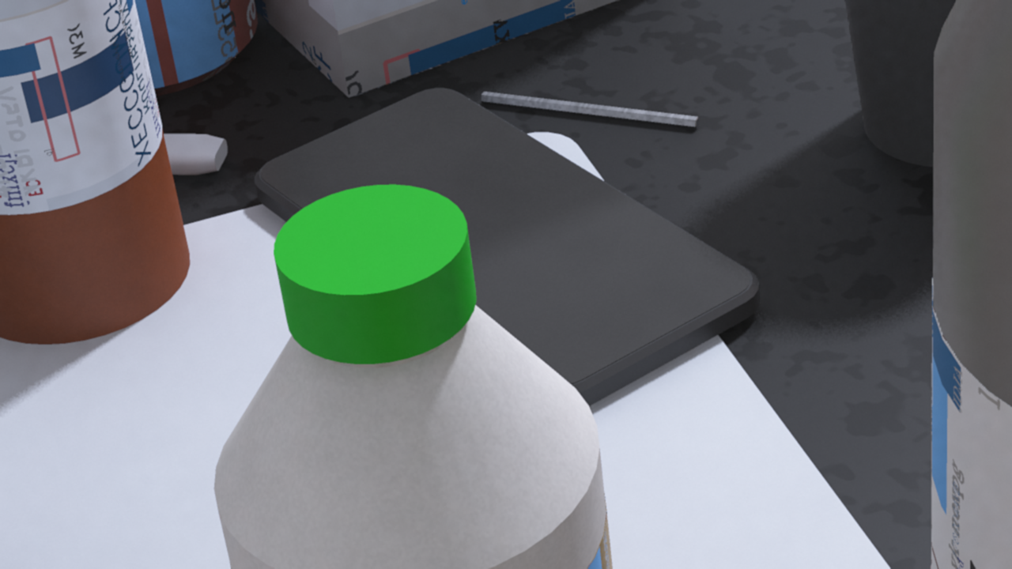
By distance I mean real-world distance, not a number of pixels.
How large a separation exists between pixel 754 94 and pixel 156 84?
0.577ft

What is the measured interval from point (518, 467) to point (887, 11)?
270 millimetres

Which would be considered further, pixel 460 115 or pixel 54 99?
pixel 460 115

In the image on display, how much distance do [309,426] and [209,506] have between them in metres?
0.180

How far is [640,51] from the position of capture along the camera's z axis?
68.6 centimetres

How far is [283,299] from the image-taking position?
0.357m

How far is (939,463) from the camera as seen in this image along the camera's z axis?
0.325 metres

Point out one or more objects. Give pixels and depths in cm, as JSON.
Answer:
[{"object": "phone", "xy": [535, 238], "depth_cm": 59.4}]

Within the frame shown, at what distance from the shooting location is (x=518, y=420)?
0.364 meters

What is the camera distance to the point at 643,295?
569 millimetres

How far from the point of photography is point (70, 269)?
0.579 meters

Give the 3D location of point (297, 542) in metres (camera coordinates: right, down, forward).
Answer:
(-0.032, 0.040, 0.360)

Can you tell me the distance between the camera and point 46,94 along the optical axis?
552 mm

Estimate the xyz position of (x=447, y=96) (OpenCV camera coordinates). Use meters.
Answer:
(-0.016, -0.053, 0.657)

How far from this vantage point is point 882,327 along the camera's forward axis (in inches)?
22.22

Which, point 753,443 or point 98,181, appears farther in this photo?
point 98,181

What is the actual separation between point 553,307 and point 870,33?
115 mm

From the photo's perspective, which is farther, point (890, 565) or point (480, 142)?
point (480, 142)
